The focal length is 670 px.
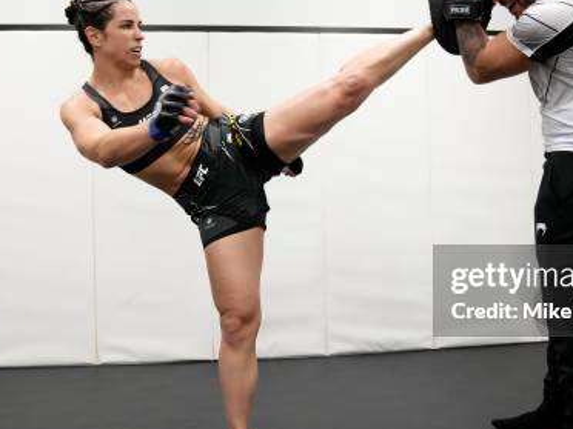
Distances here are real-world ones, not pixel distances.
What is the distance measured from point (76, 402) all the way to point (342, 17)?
2.35m

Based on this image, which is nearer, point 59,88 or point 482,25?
point 482,25

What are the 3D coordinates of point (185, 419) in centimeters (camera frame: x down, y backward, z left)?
(82, -276, 40)

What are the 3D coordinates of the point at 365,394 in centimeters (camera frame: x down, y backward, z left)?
(79, -296, -35)

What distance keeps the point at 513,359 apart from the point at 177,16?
2555 mm

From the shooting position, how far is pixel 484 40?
1892 millimetres

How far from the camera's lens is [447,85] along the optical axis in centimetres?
367

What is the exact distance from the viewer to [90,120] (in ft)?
6.67

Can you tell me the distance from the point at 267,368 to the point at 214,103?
1607 mm

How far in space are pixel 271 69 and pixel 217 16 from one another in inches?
16.3

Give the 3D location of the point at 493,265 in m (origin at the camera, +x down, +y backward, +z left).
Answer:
(0.29, -3.74, -1.18)

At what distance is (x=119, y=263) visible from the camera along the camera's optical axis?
366cm

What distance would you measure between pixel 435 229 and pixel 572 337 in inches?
70.8

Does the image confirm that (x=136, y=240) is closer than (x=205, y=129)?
No

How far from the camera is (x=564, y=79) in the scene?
6.16ft

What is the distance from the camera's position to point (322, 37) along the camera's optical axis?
364 centimetres

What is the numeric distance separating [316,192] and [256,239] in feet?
5.19

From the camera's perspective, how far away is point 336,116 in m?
1.96

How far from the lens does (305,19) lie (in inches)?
144

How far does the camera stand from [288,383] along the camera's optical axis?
10.5 ft
